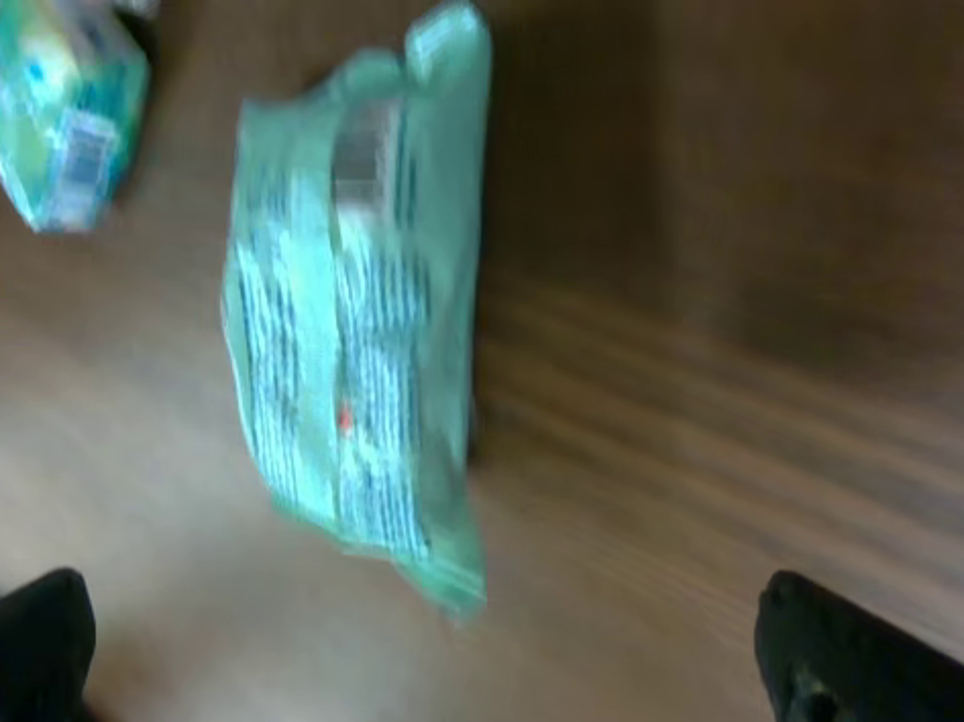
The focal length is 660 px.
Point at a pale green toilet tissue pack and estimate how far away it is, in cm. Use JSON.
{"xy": [355, 192], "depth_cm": 13.3}
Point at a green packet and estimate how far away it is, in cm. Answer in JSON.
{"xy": [66, 70], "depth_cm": 19.9}
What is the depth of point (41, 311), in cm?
32.0
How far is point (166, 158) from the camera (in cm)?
22.9
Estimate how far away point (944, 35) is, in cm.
10.0
